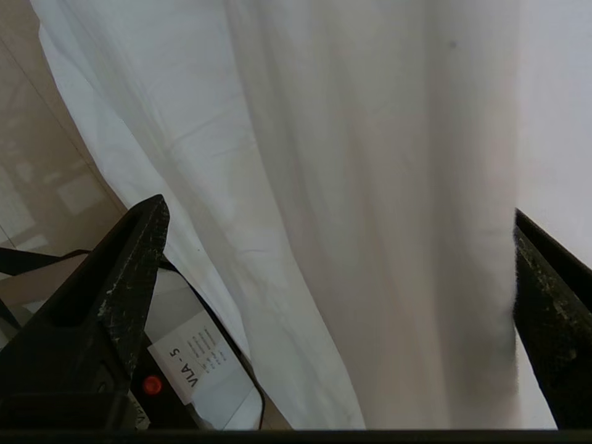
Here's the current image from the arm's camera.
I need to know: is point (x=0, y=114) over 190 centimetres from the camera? No
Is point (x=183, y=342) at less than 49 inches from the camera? Yes
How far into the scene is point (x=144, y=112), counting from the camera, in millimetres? 340 millimetres
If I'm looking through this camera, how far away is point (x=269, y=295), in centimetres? 33.3 centimetres
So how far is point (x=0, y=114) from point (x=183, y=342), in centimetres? 65.3 centimetres
